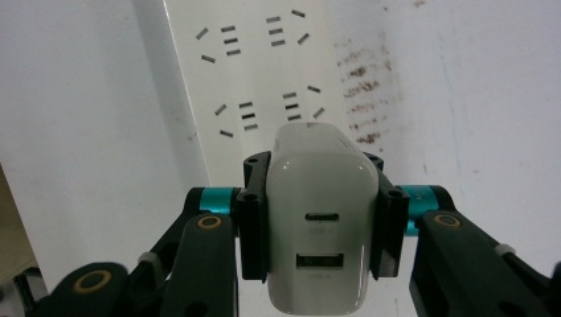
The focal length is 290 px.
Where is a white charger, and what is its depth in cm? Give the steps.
Location: (322, 175)
Opposite edges: (269, 219), (372, 219)
Apparent span = 372 - 269 = 103 px
Actual span ≈ 2.9 cm
Depth = focal length * actual span / apparent span = 290 * 2.9 / 103 = 8.2 cm
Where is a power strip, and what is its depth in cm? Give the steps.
Location: (256, 50)
Opposite edges: (188, 96), (335, 60)
Apparent span = sqrt((335 - 188)^2 + (96 - 60)^2) = 151 px
Actual span ≈ 8.4 cm
Depth = focal length * actual span / apparent span = 290 * 8.4 / 151 = 16.1 cm
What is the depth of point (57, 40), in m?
0.176
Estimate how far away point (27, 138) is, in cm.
18.3
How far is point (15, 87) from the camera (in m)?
0.179
